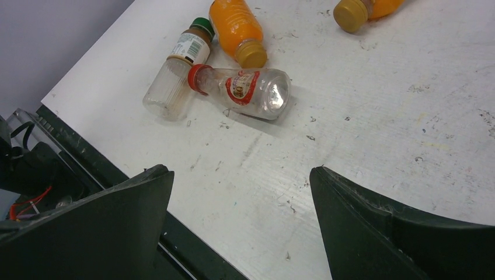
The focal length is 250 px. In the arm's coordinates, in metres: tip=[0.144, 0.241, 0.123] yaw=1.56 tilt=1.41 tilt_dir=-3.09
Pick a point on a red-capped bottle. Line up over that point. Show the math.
Red-capped bottle: pixel (242, 87)
Spot straight below the gripper: (289, 217)
Error right in the picture: about -0.026 m
Error up in the picture: about 0.129 m
Picture right, in the arm's axes = (cos(yaw), sin(yaw)) = (cos(1.56), sin(1.56)) = (0.011, 1.000)
Picture up, in the arm's axes = (-sin(yaw), cos(yaw)) = (-1.000, 0.011)
Move = error right * picture right + error up * picture up = -0.026 * (0.011, 1.000) + 0.129 * (-1.000, 0.011) = (-0.129, -0.025) m
Target = tip + move = (0.144, 0.241) + (-0.129, -0.025) = (0.015, 0.216) m
Length of the move = sqrt((-0.129)^2 + (-0.025)^2) = 0.131 m
Lined up before the move (within 0.02 m)? 0.131 >= 0.02, so no
